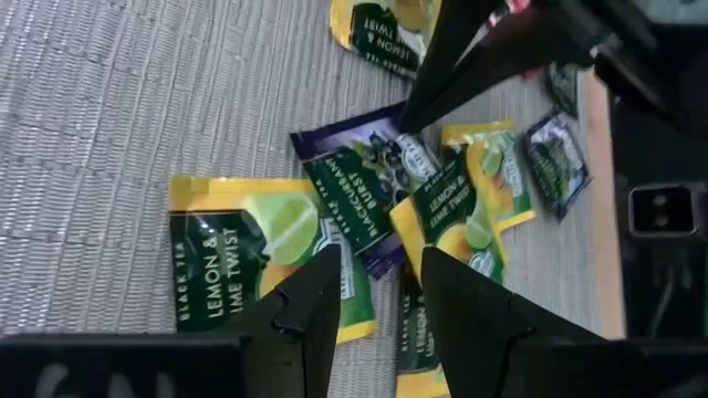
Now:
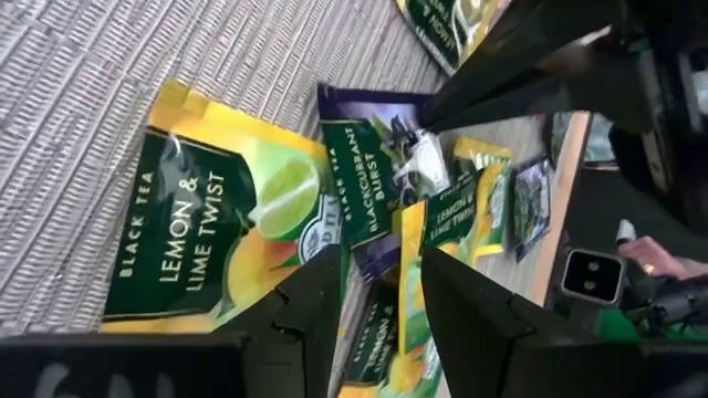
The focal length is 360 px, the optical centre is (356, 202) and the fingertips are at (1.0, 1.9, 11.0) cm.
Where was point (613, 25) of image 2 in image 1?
out of view
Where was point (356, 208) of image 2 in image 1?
[352, 221]
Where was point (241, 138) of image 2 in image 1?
[241, 197]
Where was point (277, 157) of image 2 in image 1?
[274, 202]
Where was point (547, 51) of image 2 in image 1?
[471, 31]
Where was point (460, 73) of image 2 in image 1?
[420, 72]
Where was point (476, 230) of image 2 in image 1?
[486, 205]
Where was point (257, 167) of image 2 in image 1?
[259, 214]
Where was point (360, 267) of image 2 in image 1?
[371, 268]
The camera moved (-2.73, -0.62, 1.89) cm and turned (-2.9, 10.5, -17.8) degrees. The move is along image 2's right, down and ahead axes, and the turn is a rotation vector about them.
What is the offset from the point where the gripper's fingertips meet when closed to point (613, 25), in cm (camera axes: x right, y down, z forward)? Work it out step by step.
Same point in image 1: out of view, so can't triangulate
Depth ≈ 12.1 cm
Right of the camera ≈ 8.8 cm
Down from the camera ≈ -6.0 cm
Offset = (right, down, depth) - fingertips = (8.8, -6.0, 12.1) - (1.0, 1.9, 11.0) = (7.8, -7.9, 1.1) cm
Would closing now pinch that exact spot? no
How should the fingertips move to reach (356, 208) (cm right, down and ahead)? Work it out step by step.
Same point in image 1: (352, 221)
Lens distortion: small
Corrected for the turn = (352, 221) rotated by (2.9, -10.5, 17.8) degrees = (283, 191)
Shift in x = 283 - 356 = -73 px
Pixels from centre = 283 - 356 = -73 px
Depth = (focal length × move right - pixels from centre × move ahead) / shift = (360 × (-2.73) - (-73) × 1.89) / (-73) = (-982.8 - (-137.97)) / (-73) = -844.83 / (-73) = 11.6 cm
Right of the camera = (x - centre x) × depth / focal length = (356 - 356) × 11.6 / 360 = 0.0 cm
Down from the camera = (y - centre y) × depth / focal length = (208 - 202) × 11.6 / 360 = 0.2 cm
Offset = (right, down, depth) - fingertips = (0.0, 0.2, 11.6) - (1.0, 1.9, 11.0) = (-1.0, -1.7, 0.6) cm
Would closing now pinch that exact spot? maybe
